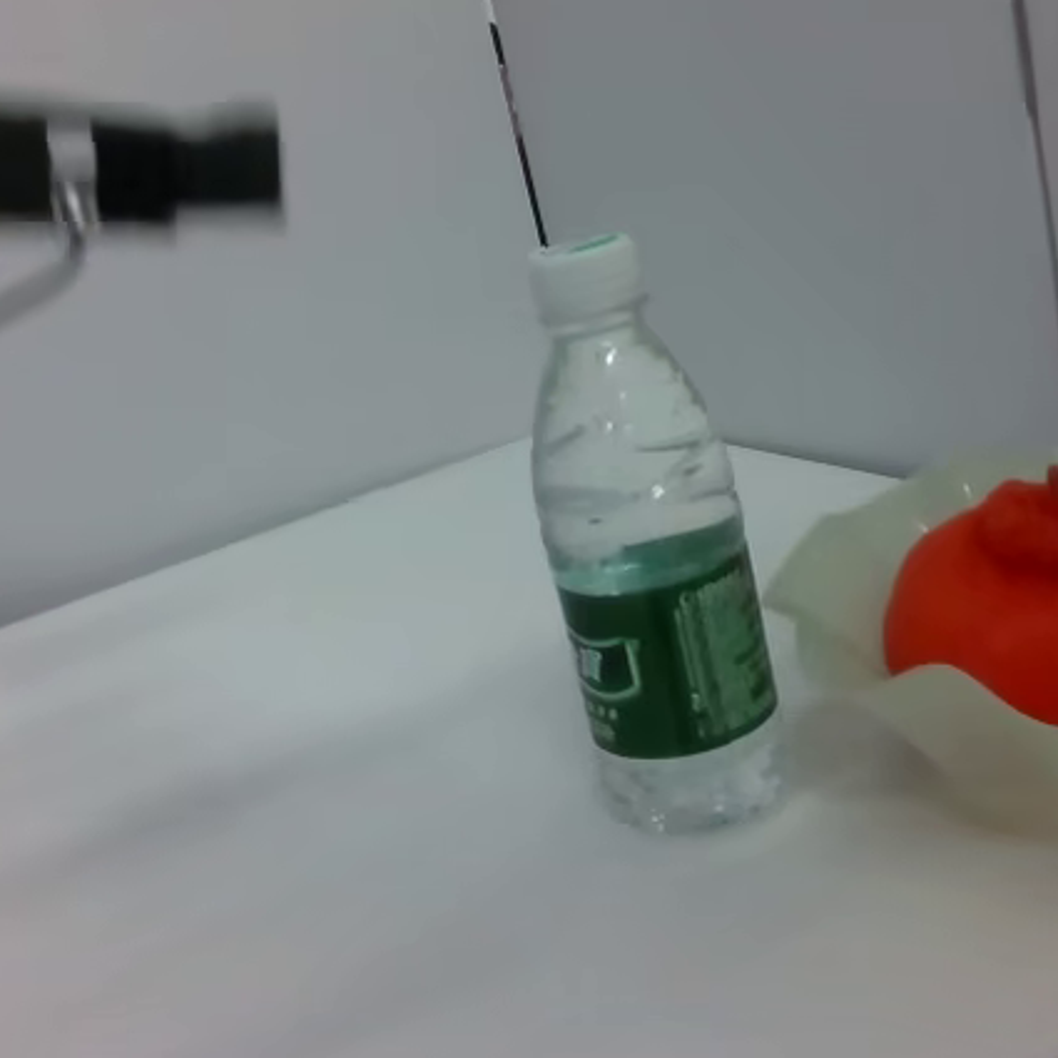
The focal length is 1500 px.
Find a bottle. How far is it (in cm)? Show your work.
Pixel: (641, 524)
Endpoints: (580, 244), (707, 828)
Size in the image = √((707 - 580)² + (828 - 244)²) = 598 px
Real size ≈ 17.6 cm
Depth = focal length × real size / size in the image = 1500 × 17.6 / 598 = 44.1 cm
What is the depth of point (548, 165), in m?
0.917
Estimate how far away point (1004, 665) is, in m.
0.441
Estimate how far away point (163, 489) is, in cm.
87.7
